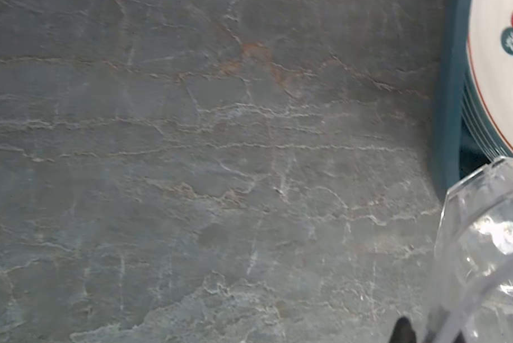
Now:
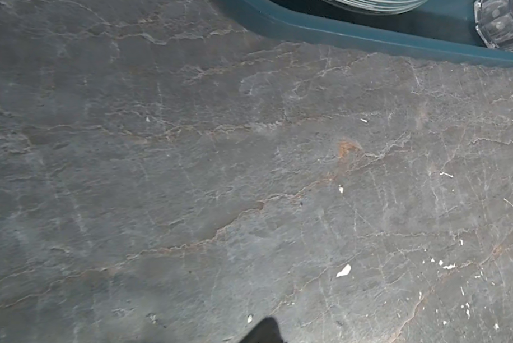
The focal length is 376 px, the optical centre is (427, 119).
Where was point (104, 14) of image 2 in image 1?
[345, 198]
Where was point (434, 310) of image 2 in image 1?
out of view
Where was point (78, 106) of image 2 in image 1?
[315, 283]
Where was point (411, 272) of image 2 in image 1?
out of view
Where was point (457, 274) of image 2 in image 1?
out of view
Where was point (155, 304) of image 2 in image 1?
out of view
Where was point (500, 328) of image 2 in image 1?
out of view
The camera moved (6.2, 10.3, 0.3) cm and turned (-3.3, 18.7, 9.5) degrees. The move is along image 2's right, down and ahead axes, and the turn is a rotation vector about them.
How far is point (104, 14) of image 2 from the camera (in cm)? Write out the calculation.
Same point in image 1: (345, 198)
Lens distortion: small, but non-square pixels can throw off triangulation
Depth ≈ 20.9 cm
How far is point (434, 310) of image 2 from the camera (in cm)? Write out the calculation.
Same point in image 1: out of view, so can't triangulate
Depth ≈ 31.1 cm
